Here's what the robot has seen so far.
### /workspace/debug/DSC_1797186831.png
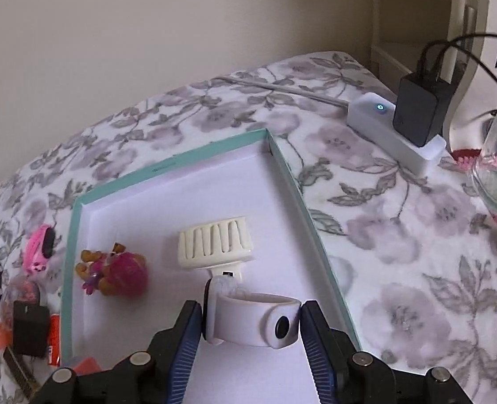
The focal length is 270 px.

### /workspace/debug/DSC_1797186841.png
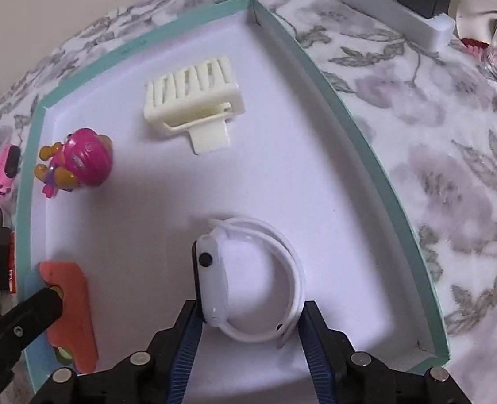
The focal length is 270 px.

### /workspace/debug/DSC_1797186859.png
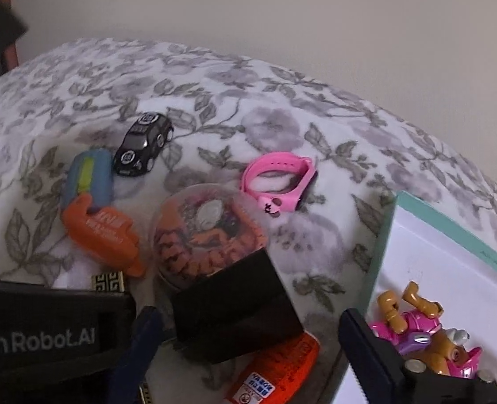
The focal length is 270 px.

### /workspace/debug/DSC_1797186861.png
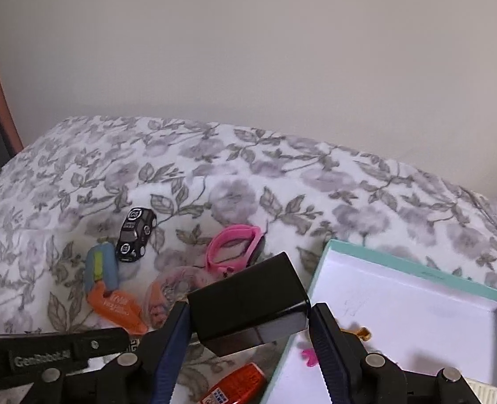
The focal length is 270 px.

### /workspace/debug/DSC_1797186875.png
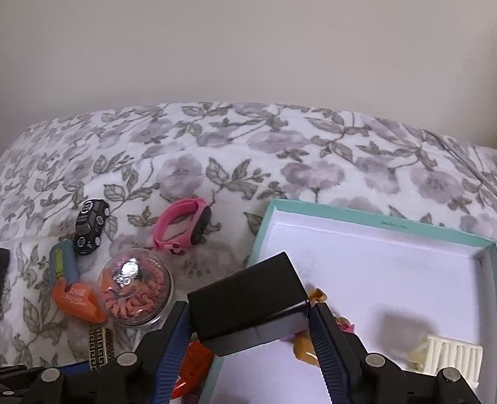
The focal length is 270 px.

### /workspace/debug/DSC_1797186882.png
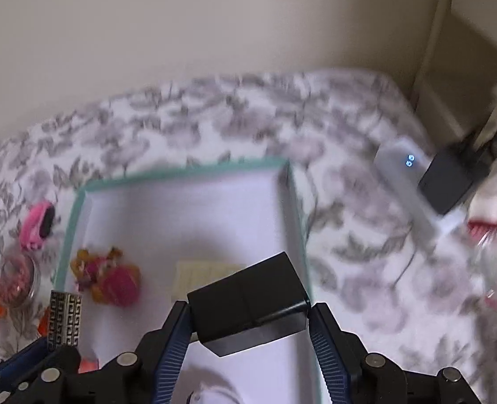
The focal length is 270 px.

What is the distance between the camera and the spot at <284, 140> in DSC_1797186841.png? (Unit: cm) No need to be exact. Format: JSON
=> {"result_cm": 16}
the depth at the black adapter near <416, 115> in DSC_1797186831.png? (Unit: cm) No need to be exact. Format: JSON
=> {"result_cm": 21}
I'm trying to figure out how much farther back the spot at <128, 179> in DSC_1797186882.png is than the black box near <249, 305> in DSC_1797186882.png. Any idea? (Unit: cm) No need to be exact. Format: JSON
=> {"result_cm": 16}
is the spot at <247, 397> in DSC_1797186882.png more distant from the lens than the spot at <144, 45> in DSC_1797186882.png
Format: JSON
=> {"result": false}
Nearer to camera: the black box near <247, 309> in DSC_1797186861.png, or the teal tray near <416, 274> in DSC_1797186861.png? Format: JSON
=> {"result": "black box"}
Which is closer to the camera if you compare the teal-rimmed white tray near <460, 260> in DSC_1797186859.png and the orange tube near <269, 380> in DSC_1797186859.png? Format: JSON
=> {"result": "orange tube"}
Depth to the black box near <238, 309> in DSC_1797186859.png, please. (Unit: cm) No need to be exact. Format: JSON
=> {"result_cm": 10}
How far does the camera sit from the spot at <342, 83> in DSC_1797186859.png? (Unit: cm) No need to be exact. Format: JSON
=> {"result_cm": 39}
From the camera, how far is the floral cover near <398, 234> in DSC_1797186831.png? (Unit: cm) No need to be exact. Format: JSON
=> {"result_cm": 21}
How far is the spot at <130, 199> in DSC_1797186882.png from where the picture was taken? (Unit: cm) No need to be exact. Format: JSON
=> {"result_cm": 28}
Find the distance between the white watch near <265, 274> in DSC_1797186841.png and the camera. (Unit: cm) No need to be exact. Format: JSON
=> {"result_cm": 14}
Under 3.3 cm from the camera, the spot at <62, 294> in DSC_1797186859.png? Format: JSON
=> {"result": false}
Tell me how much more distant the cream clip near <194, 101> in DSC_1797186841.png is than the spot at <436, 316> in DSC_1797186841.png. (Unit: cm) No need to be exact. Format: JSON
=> {"result_cm": 4}
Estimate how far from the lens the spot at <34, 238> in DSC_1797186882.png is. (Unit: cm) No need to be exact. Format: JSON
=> {"result_cm": 25}
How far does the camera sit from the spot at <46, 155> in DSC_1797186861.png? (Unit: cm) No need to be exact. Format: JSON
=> {"result_cm": 53}
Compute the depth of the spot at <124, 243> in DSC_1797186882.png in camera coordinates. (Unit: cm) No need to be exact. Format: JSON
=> {"result_cm": 25}
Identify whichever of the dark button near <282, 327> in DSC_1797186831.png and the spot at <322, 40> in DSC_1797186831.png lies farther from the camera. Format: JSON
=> {"result": "spot at <322, 40> in DSC_1797186831.png"}
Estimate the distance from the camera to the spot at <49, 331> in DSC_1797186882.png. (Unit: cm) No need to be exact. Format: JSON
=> {"result_cm": 13}
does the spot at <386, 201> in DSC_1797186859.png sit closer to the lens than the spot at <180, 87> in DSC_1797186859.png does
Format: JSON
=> {"result": true}
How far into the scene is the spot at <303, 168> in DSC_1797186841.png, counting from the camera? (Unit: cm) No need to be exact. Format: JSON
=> {"result_cm": 15}
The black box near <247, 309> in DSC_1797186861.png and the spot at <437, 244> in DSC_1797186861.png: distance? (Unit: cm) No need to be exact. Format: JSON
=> {"result_cm": 28}
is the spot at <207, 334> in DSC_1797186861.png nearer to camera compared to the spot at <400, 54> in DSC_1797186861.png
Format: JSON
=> {"result": true}
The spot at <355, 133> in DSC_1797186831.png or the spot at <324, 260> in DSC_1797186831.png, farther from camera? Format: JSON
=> {"result": "spot at <355, 133> in DSC_1797186831.png"}
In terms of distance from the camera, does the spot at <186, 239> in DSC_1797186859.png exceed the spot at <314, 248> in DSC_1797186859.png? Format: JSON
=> {"result": false}
